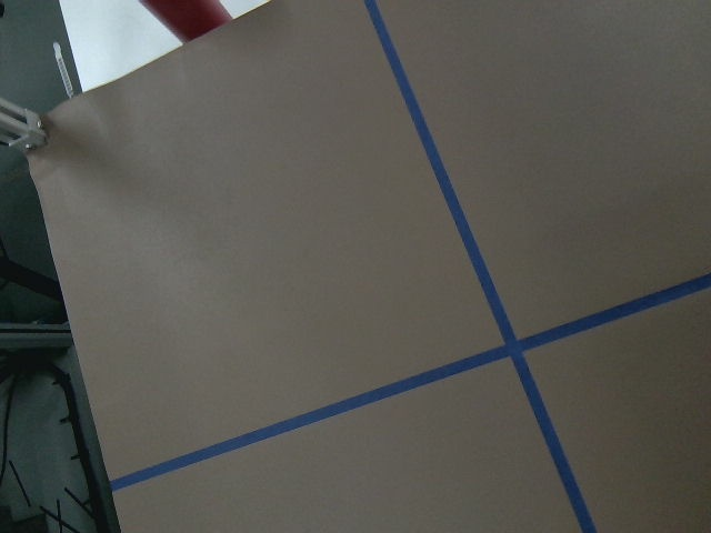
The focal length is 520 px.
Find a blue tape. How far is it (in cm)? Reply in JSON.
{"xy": [497, 354], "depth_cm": 43.1}
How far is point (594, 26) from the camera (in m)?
0.444
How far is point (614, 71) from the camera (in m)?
0.435
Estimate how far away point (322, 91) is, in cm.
49.8
